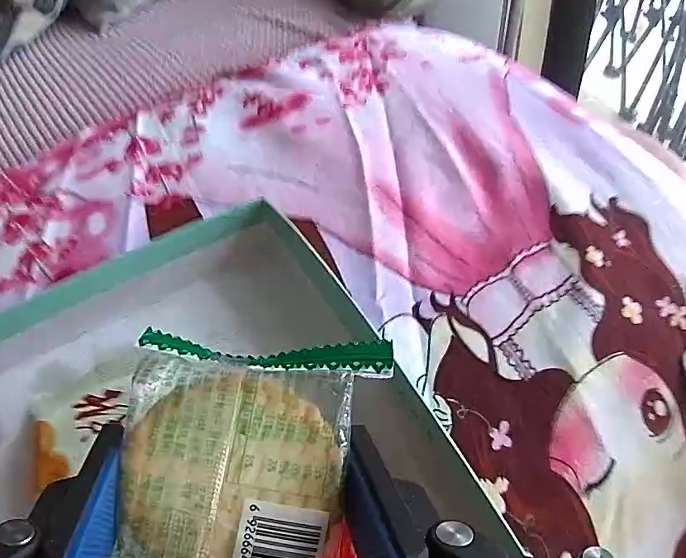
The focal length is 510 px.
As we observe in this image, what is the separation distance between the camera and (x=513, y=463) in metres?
0.169

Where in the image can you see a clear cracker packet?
(232, 465)

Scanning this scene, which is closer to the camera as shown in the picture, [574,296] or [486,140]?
[574,296]

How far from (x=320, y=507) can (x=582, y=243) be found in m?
0.193

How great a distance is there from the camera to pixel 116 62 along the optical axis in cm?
36.2

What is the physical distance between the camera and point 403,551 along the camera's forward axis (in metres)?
0.076

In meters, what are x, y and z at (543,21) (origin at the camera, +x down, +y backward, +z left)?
(-0.489, -0.846, -0.413)

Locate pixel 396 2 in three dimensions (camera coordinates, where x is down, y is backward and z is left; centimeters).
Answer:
(-25.1, -41.6, -6.0)

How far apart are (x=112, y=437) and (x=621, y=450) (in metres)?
0.178

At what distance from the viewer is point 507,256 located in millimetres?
231

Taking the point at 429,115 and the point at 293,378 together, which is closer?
the point at 293,378

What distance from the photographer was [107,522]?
0.286ft

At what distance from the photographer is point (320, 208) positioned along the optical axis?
25.2 cm

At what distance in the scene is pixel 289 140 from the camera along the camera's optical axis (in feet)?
0.945

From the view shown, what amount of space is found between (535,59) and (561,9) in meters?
0.121

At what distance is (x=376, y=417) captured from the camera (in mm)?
173

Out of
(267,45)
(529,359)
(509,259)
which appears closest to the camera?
(529,359)

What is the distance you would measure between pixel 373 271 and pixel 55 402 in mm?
144
